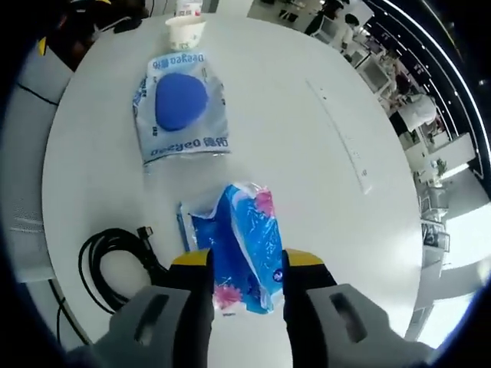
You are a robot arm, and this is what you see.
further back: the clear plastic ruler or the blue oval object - The clear plastic ruler
